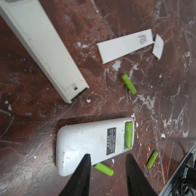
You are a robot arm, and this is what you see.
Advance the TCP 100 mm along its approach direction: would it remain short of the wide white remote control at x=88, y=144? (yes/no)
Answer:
No.
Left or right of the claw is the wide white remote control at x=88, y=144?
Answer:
Left.
